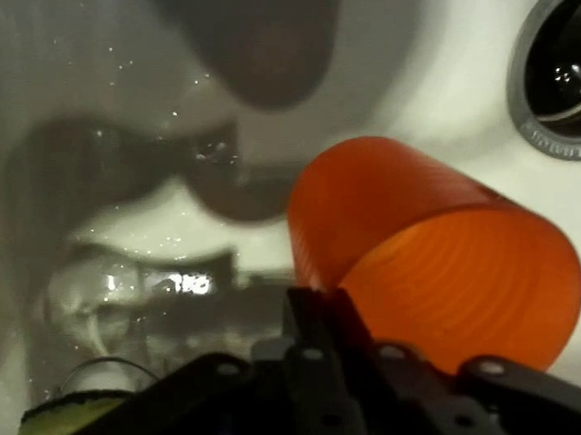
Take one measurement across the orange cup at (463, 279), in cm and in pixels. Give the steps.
Real size ≈ 9.1 cm
Edge pixels: (292, 189), (569, 335)
Apparent size = √((569 − 292)² + (335 − 189)²) = 313 px
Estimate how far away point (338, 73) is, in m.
0.321
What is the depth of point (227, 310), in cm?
36.2
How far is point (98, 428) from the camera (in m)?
0.102
